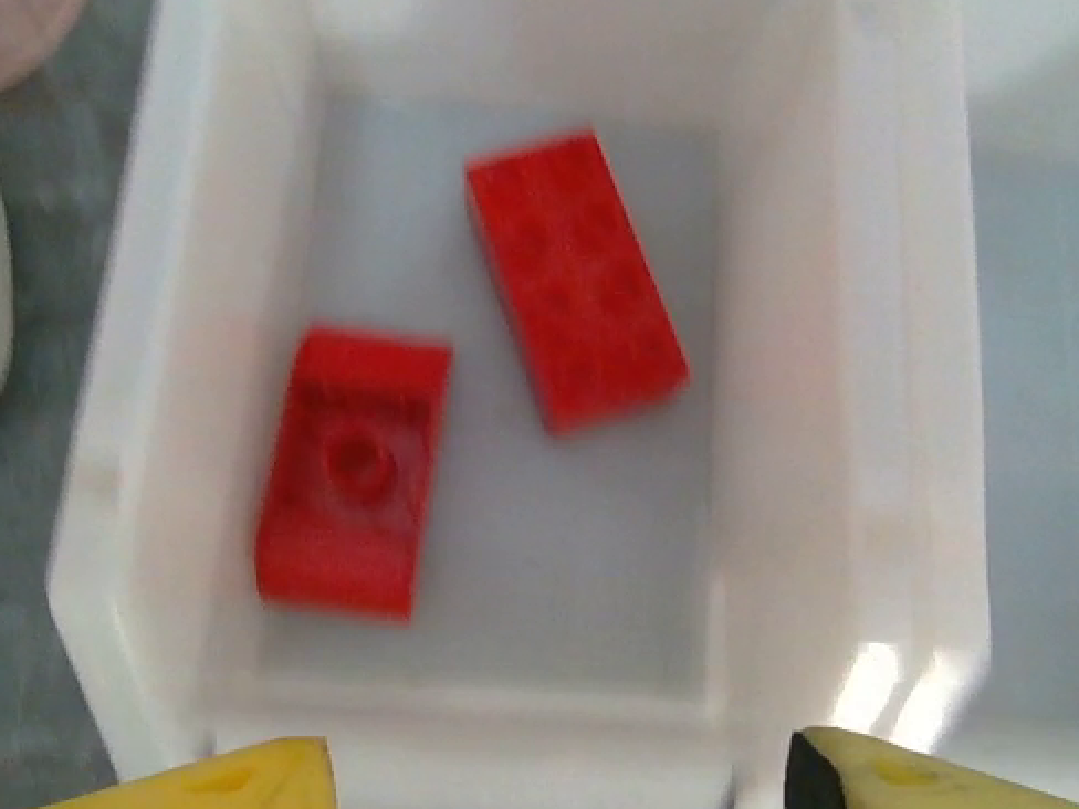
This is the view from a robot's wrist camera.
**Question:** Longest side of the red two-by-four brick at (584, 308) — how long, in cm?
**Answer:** 6

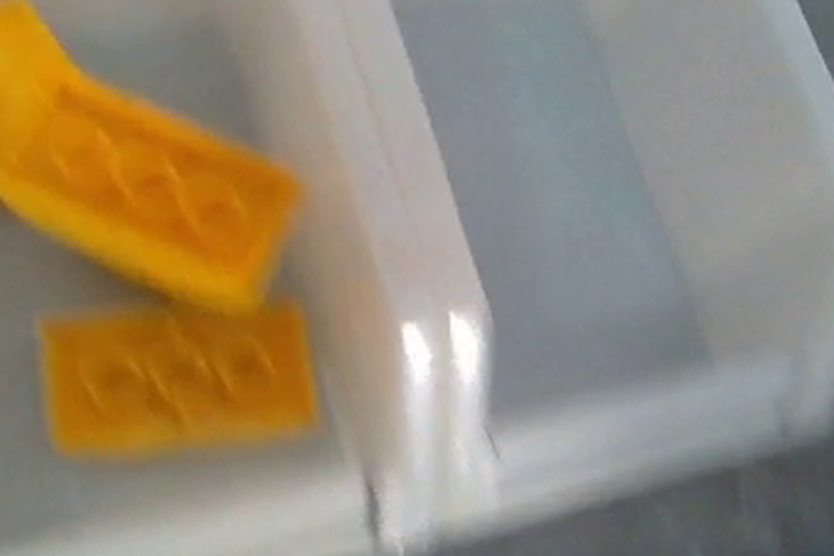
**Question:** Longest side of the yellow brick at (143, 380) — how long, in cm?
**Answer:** 6

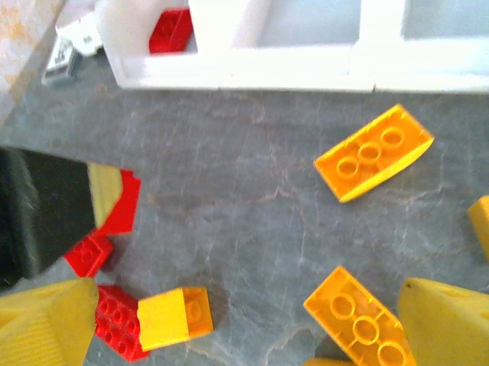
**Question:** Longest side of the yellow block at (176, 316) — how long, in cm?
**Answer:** 5

